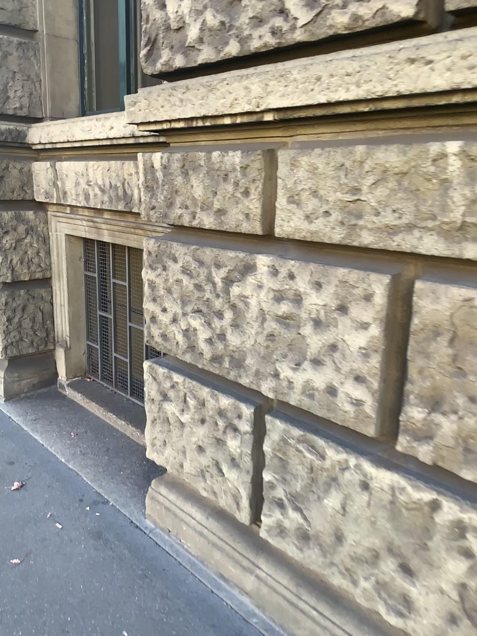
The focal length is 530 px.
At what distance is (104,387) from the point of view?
3523 millimetres

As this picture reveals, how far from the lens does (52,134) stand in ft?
9.90

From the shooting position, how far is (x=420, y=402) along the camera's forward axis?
1.29 metres

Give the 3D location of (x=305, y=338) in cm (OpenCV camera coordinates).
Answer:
(20, 8, 152)

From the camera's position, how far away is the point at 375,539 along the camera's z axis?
146cm

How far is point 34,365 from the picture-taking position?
142 inches

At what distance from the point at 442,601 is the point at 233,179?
51.2 inches

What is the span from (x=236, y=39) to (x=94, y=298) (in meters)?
2.25

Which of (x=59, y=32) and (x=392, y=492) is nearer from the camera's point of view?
(x=392, y=492)

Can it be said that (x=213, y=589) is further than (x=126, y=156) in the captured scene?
No

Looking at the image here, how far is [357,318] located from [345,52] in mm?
663

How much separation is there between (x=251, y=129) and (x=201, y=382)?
35.7 inches

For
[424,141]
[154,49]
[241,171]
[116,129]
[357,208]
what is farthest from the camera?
[116,129]

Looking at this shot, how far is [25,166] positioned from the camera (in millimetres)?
3295

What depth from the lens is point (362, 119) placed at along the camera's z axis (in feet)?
4.45

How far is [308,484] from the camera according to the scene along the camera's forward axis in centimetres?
161

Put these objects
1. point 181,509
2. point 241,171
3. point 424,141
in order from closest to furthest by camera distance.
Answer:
point 424,141 → point 241,171 → point 181,509

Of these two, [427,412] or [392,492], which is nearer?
[427,412]

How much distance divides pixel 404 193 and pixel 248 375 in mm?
776

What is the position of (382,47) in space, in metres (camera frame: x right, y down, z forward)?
(0.33, -0.61, 1.21)

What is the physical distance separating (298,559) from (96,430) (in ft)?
5.67

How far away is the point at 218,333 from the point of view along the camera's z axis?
1812 mm

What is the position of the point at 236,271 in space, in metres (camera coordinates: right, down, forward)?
(0.00, -0.13, 1.70)
